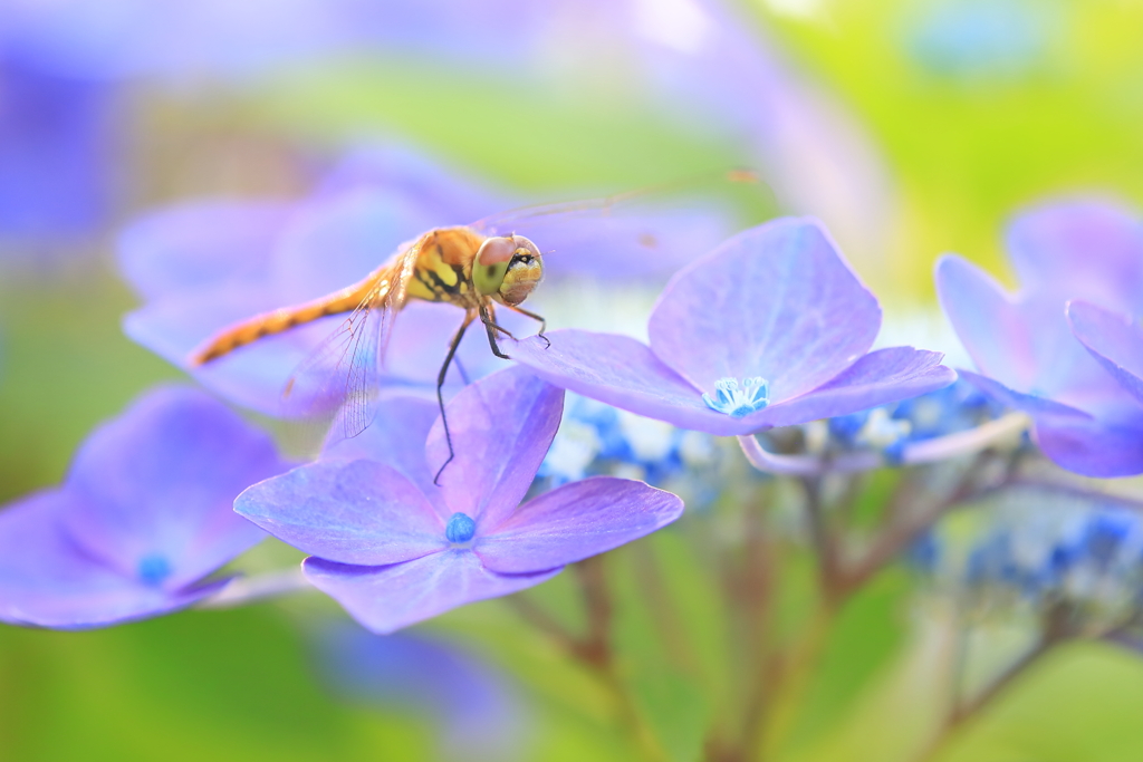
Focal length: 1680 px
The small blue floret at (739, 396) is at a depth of 12 centimeters.
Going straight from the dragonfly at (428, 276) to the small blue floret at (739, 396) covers 3 centimeters.
